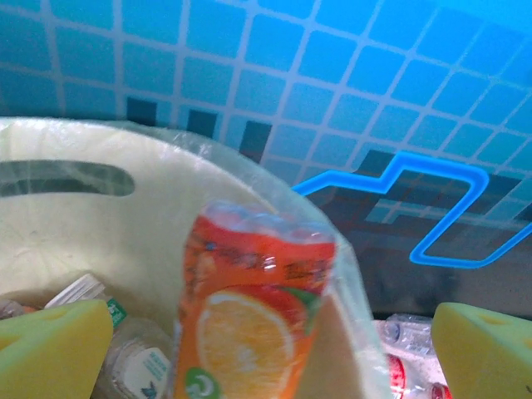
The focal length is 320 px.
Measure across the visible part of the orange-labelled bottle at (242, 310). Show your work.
Real size ≈ 5.4 cm
Edges: (181, 297), (314, 327)
Apparent size = sqrt((314 - 181)^2 + (327 - 297)^2) = 136 px
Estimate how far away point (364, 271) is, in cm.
41.4
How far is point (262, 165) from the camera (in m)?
0.278
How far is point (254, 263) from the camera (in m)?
0.111
